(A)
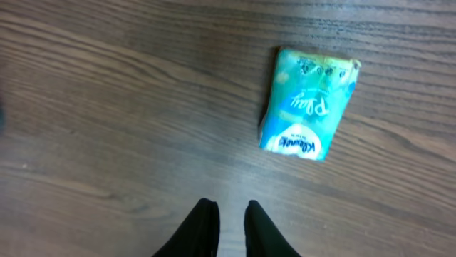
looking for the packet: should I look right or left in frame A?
right

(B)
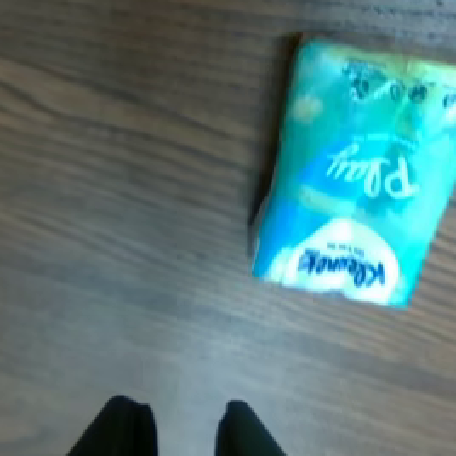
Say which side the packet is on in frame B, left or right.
right

